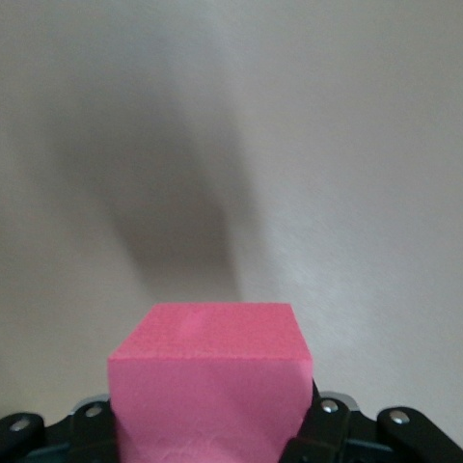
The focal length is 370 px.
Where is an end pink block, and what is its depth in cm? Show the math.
Pixel: (210, 380)
Edges: (109, 382), (312, 382)
Apparent size = 312 - 109 = 203 px
Physical size ≈ 5.8 cm
Distance from the camera = focal length · physical size / apparent size = 370 · 5.8 / 203 = 10.6 cm
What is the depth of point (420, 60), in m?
0.254
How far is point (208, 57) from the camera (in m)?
0.251
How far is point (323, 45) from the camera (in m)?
0.252
